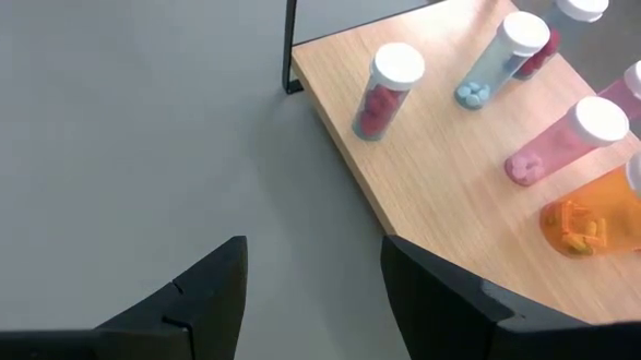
Question: If you nudge a selection box from the white cap at (399, 63) to the pink bottle at (591, 127) on this image using arrow keys, do you press right or left?
Answer: Right.

Question: Should I advise someone starting from the yellowish bottle at (591, 219) to search to the right in the image for the white cap at (399, 63)?
Answer: No.

Question: The pink bottle at (591, 127) would fall on which page of a book spread, left or right, if the image is printed as-is?
Answer: Right.

Question: In top-left-origin pixel coordinates, is the y of the white cap at (399, 63) minus the y of the pink bottle at (591, 127) positive or negative?
Answer: Negative.

